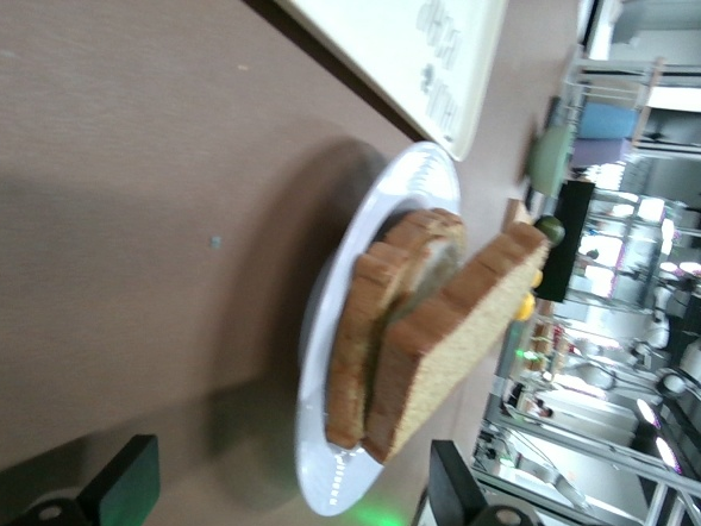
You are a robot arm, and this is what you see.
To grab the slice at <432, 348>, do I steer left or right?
right
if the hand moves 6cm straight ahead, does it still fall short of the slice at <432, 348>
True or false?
false
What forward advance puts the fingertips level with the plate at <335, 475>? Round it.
approximately 3in
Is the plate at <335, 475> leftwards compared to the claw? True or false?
false
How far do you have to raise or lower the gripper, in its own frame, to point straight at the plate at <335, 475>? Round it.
down 2in
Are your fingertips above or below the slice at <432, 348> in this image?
below
